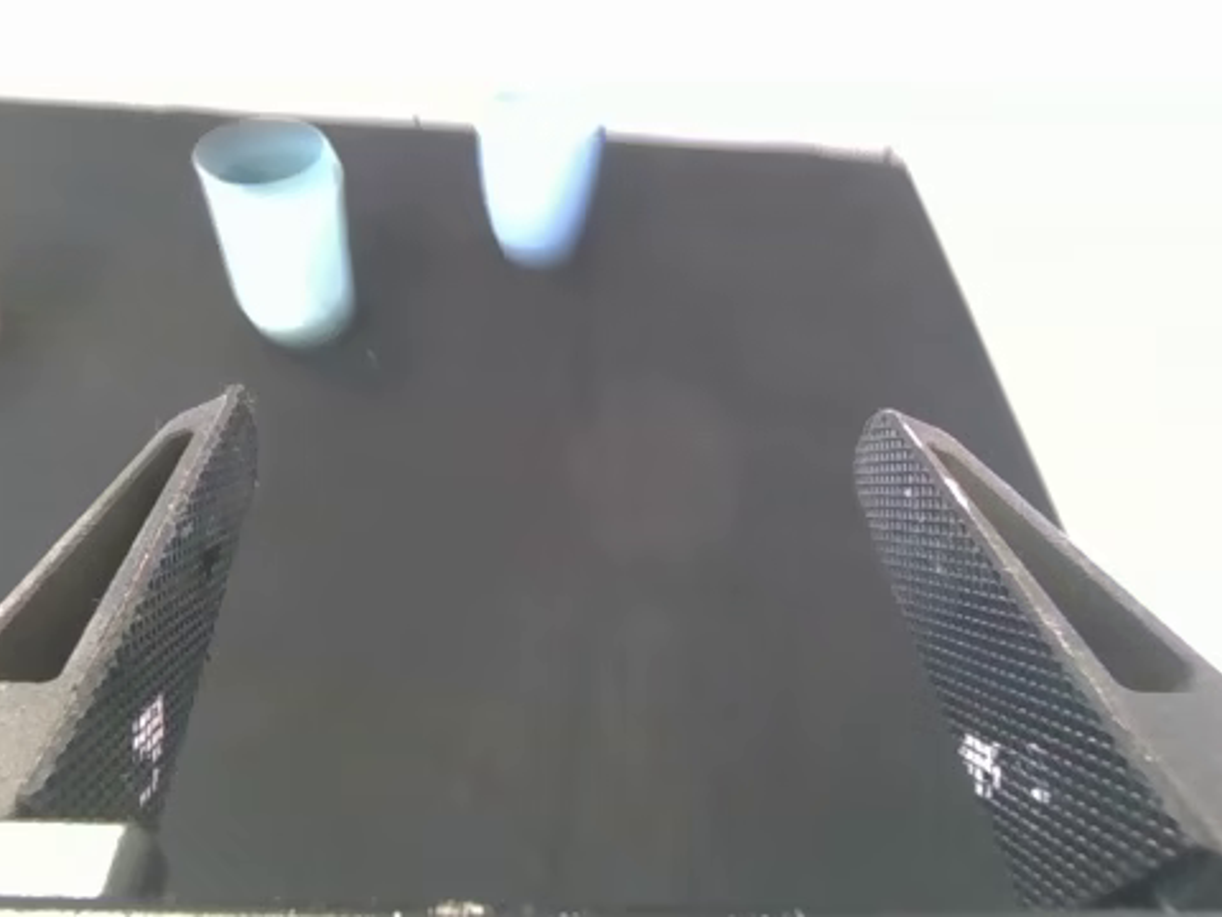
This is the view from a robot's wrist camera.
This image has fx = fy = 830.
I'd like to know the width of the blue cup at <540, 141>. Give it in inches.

2.8 inches

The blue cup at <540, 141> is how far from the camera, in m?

0.487 metres

